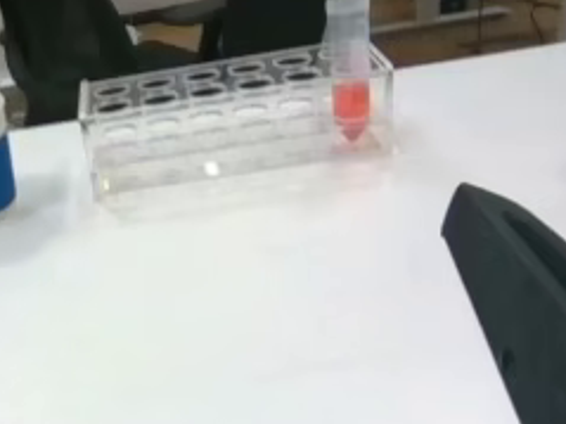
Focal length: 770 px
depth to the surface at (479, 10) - 3.101 m
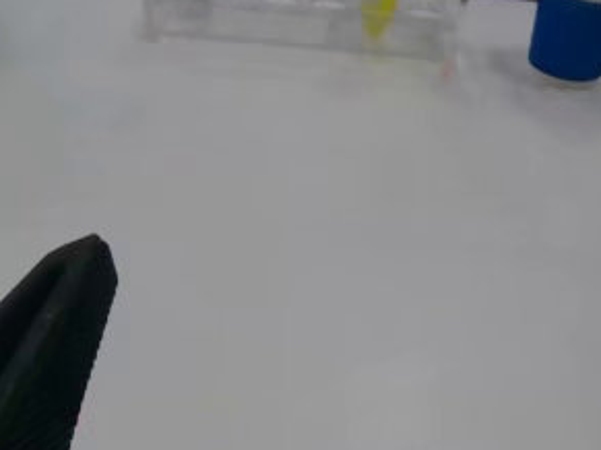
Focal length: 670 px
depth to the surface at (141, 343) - 0.289 m
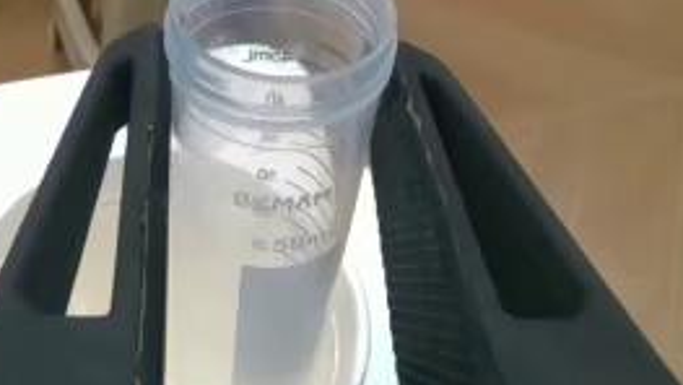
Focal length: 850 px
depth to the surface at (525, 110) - 1.413 m
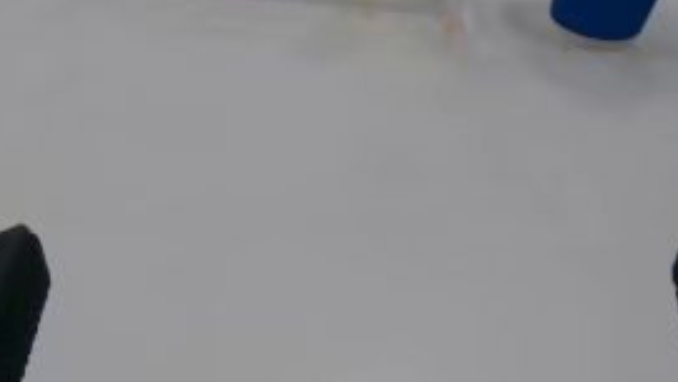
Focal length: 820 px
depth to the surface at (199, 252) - 0.335 m
